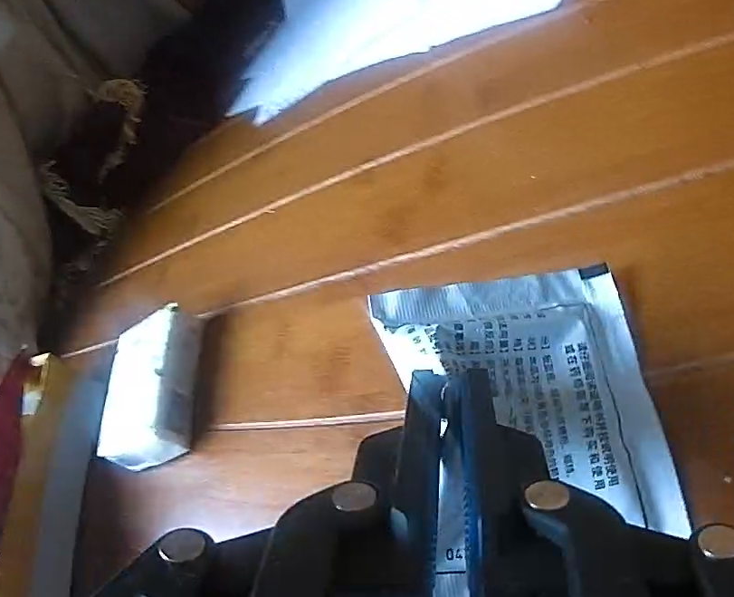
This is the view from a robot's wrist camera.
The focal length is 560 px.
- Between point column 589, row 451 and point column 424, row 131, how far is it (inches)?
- 7.0 inches
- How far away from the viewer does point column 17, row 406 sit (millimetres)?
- It's about 298 millimetres away.
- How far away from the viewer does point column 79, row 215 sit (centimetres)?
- Around 48.0 centimetres.
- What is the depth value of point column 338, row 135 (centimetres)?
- Looks like 30.5 centimetres.
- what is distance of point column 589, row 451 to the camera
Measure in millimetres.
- 126 millimetres from the camera.
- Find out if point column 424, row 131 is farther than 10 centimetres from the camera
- yes
